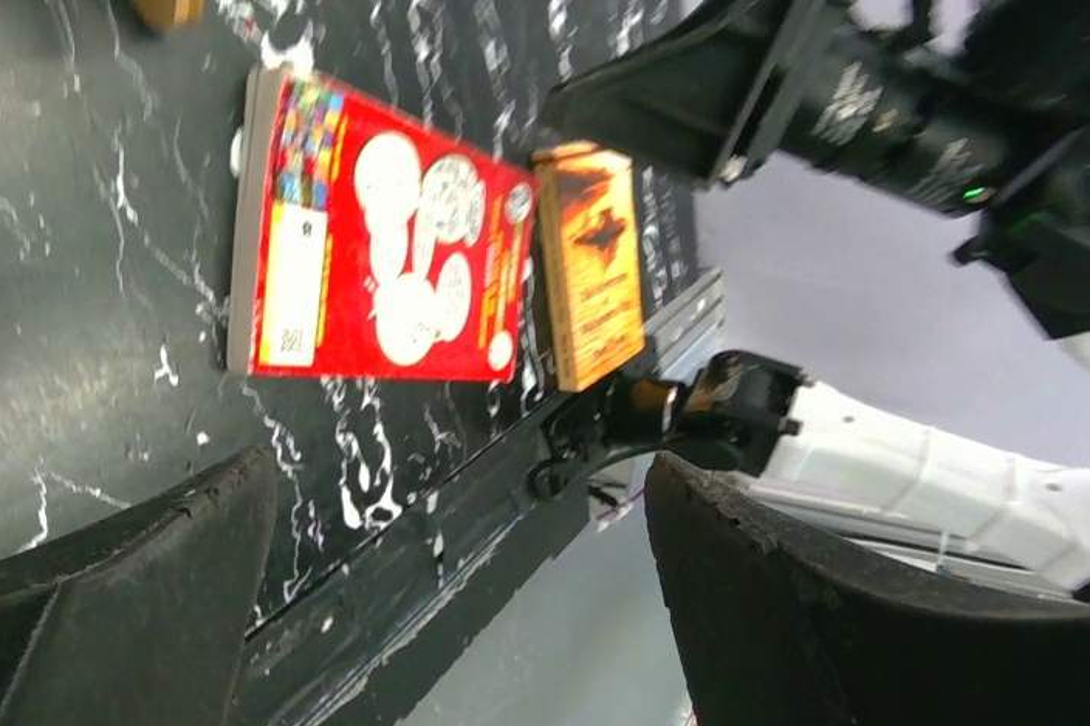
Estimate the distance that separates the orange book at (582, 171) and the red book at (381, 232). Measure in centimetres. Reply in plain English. It comes to 20.8 centimetres.
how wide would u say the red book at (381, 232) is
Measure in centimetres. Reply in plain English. 12.8 centimetres wide.
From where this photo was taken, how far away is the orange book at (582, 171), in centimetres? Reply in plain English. The depth is 47.7 centimetres.
